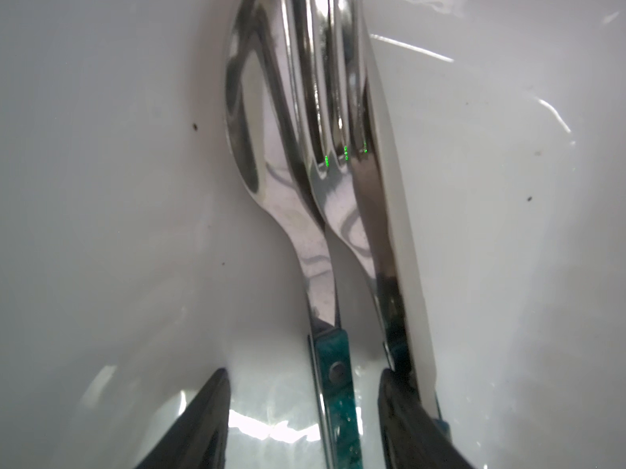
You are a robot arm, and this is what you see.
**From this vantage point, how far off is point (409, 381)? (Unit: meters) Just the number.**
0.103

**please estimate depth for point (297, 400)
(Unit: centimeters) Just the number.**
10.1

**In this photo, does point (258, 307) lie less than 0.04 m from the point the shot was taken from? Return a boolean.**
False

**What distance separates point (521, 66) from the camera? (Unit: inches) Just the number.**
3.7

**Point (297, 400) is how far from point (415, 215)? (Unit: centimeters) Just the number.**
7.7

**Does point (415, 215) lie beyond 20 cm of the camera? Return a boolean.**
False

